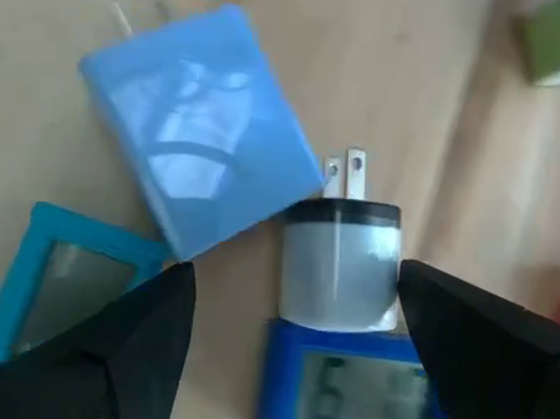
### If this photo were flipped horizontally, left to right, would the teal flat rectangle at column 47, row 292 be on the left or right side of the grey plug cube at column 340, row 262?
right

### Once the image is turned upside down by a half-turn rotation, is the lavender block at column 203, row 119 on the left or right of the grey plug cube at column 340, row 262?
right

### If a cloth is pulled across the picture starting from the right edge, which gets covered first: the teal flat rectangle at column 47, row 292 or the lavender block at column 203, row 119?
the lavender block

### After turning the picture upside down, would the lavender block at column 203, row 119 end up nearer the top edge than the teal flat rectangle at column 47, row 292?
no

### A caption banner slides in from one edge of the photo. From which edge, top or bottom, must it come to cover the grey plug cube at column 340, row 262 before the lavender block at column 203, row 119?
bottom

